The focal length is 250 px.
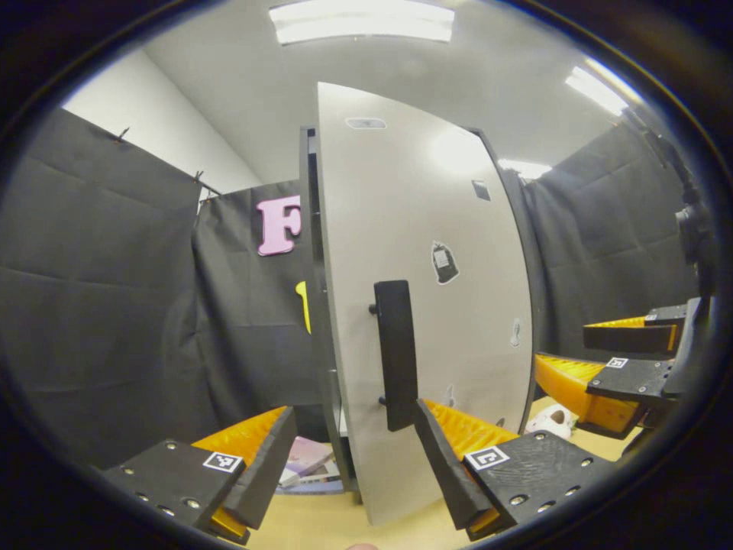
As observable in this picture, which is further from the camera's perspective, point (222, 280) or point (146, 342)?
point (222, 280)

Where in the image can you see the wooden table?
(326, 527)

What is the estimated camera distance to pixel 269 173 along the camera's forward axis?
280.4 centimetres

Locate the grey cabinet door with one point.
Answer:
(425, 305)

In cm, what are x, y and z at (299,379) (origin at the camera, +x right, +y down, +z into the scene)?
(-27.3, 49.5, 90.6)

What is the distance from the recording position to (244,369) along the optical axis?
89.4 centimetres

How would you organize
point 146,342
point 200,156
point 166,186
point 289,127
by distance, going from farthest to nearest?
point 289,127, point 200,156, point 166,186, point 146,342

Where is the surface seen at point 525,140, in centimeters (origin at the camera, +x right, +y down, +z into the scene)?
(180.1, -167.3, 187.5)

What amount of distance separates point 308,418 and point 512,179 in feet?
5.846

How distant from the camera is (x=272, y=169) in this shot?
8.952 feet

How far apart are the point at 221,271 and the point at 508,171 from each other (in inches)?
68.61

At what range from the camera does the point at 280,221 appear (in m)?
1.121

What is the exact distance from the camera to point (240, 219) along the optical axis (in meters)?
1.117

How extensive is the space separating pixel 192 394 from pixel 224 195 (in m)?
1.188

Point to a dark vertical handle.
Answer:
[395, 351]

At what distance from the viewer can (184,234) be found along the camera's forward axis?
95.5cm

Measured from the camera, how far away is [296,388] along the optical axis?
0.892 metres

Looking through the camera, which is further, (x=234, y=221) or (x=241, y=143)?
(x=241, y=143)

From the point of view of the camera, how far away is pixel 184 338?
0.808 metres

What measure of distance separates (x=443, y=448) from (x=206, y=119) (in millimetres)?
2827
